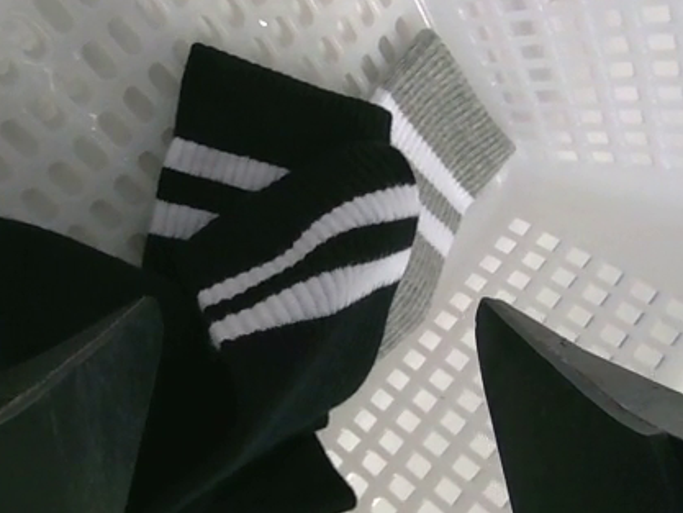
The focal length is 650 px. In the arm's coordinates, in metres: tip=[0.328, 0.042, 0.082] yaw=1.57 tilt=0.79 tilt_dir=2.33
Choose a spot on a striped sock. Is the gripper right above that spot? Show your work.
Striped sock: pixel (456, 149)
Spot straight below the gripper: (302, 303)
Gap right in the image ≈ 0.104 m
Gap up in the image ≈ 0.013 m
Image right, in the arm's axes = (cos(yaw), sin(yaw)) = (cos(1.57), sin(1.57)) = (0.001, 1.000)
Image up, in the arm's axes = (-sin(yaw), cos(yaw)) = (-1.000, 0.001)
Move = gap right × image right + gap up × image up = 0.104 × (0.001, 1.000) + 0.013 × (-1.000, 0.001) = (-0.013, 0.104) m
Goal = tip + move = (0.328, 0.042) + (-0.013, 0.104) = (0.315, 0.146) m
Length of the move = √((-0.013)² + 0.104²) = 0.105 m
Lined up (within 0.02 m)? 0.105 ≥ 0.02, so no
